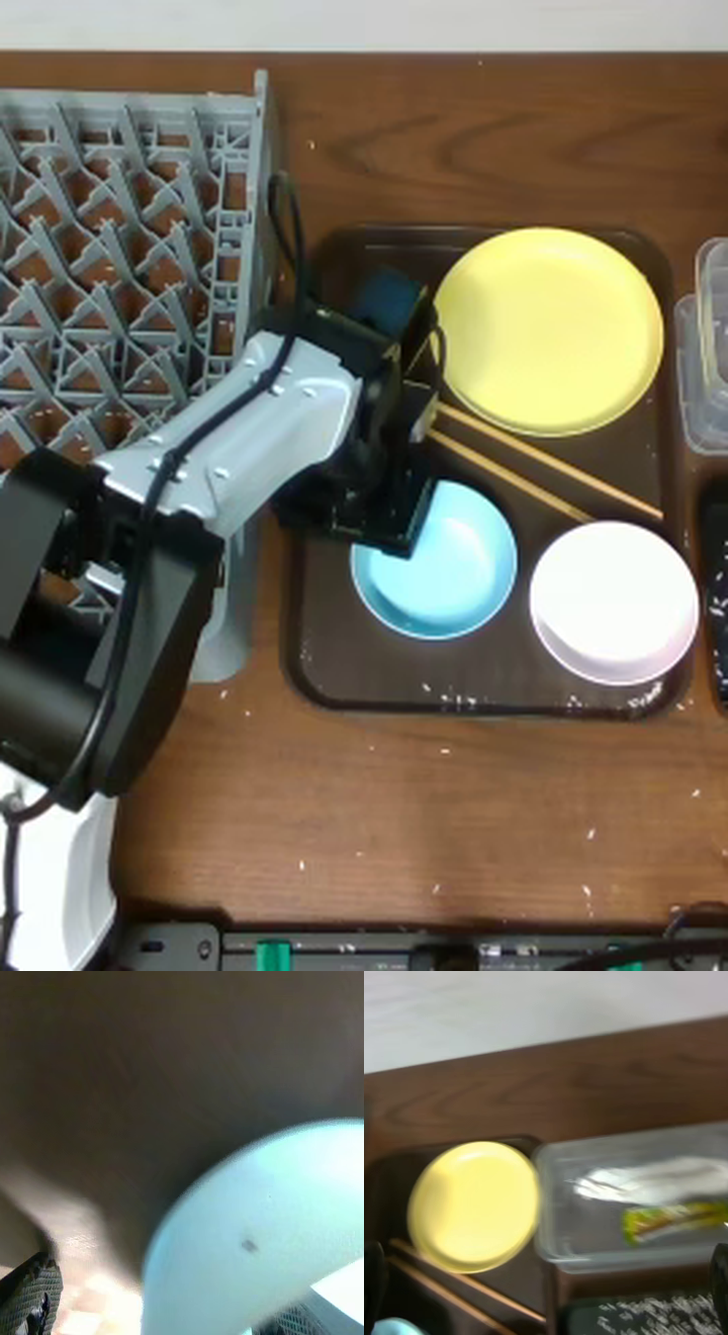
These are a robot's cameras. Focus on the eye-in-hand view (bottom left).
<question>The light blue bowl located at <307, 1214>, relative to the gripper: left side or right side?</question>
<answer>right</answer>
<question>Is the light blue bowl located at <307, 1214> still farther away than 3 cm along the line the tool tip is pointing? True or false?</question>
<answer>False</answer>
